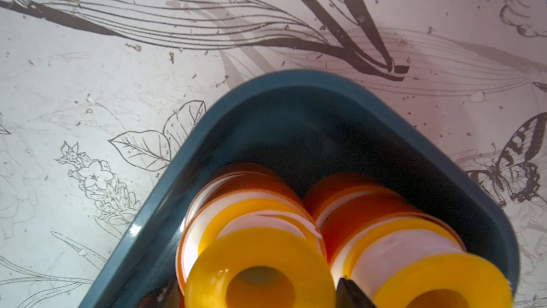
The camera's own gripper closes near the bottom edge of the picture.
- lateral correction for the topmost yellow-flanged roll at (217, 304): Left 14 mm
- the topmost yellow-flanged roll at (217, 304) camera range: 83 mm
